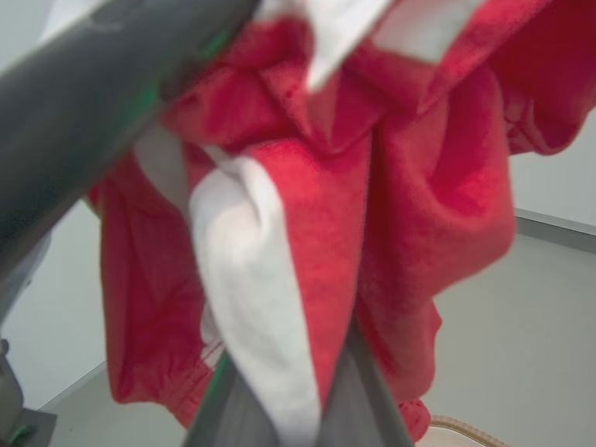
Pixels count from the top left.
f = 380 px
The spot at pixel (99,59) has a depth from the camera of 0.062 m.
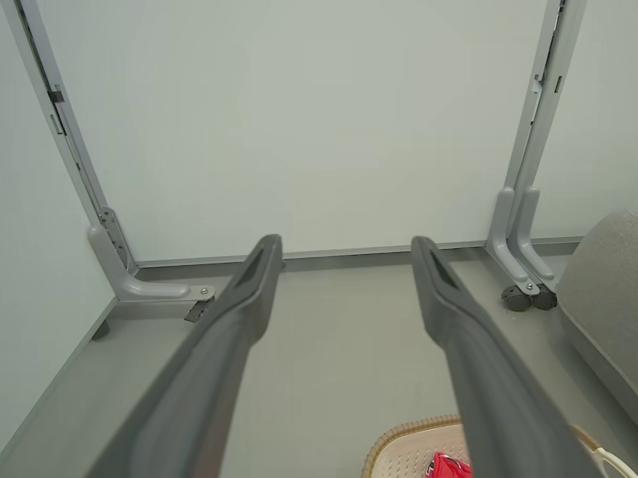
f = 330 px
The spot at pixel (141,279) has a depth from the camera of 0.895 m.
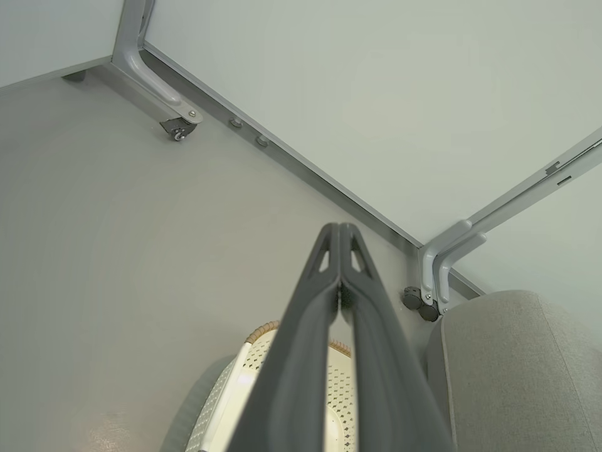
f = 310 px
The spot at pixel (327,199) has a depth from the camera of 0.929 m.
